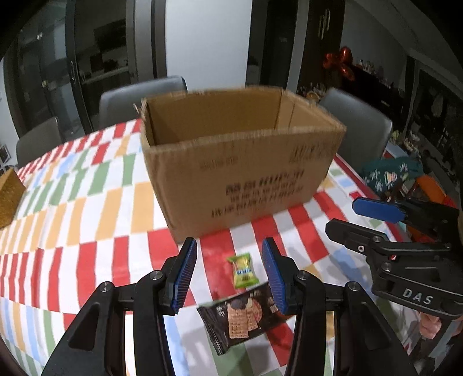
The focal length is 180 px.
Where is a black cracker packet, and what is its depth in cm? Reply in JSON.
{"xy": [240, 318], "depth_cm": 15.7}
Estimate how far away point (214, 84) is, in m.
1.143
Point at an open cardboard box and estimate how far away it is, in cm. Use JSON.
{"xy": [240, 162], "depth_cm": 15.6}
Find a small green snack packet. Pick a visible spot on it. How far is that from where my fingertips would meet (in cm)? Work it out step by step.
Where the fingertips would meet: at (228, 243), depth ≈ 13.1 cm
Small green snack packet: at (242, 270), depth ≈ 19.7 cm
Forward = object depth - fingertip depth = 19.7 - 13.1 = 6.6 cm
Right of the fingertips ≈ 1.6 cm
Down from the fingertips ≈ 5.3 cm
Total distance = √(forward² + right² + down²) = √(6.6² + 1.6² + 5.3²) = 8.6 cm
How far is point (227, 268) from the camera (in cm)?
21.2
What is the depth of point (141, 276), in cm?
19.4
